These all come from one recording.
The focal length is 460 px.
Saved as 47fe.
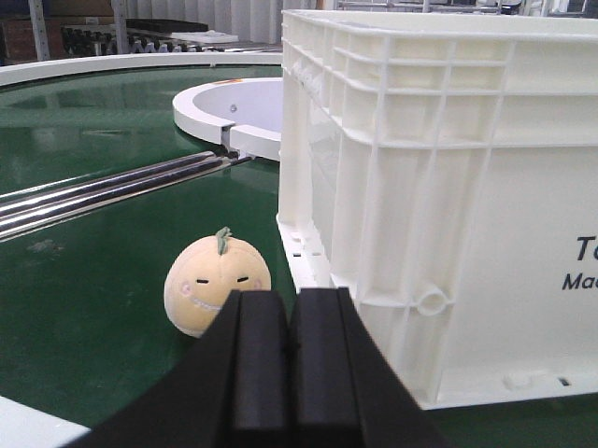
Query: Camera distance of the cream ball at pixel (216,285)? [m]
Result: roughly 0.323 m
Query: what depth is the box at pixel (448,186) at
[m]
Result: roughly 0.235 m
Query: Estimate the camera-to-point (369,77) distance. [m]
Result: roughly 0.219 m
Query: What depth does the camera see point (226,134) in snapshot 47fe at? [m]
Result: roughly 0.760 m
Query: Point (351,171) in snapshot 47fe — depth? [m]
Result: roughly 0.243 m
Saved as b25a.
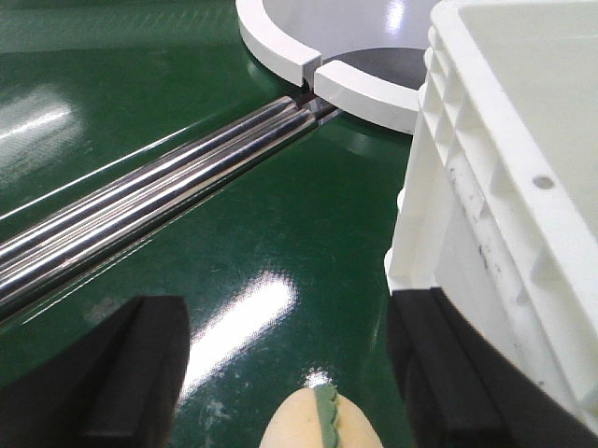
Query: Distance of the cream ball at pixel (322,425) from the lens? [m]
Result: roughly 0.257 m
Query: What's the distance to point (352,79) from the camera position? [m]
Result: roughly 0.540 m
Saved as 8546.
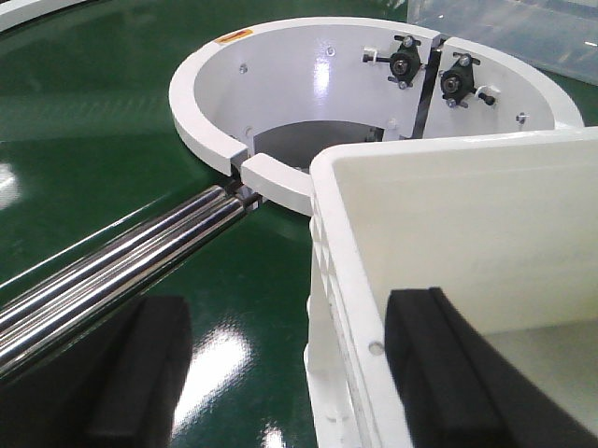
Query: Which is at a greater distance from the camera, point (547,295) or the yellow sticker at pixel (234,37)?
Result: the yellow sticker at pixel (234,37)
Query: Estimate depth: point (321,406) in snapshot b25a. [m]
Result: roughly 0.268 m
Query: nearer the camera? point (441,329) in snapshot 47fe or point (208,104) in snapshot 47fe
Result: point (441,329) in snapshot 47fe
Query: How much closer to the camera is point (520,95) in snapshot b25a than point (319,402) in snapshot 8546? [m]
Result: 0.112 m
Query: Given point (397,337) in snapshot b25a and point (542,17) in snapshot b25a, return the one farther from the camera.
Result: point (542,17) in snapshot b25a
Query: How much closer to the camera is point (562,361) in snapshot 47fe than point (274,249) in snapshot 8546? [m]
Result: 0.237 m
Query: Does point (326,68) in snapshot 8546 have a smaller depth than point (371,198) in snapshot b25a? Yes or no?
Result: no
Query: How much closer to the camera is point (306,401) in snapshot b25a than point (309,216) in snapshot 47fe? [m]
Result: 0.190 m
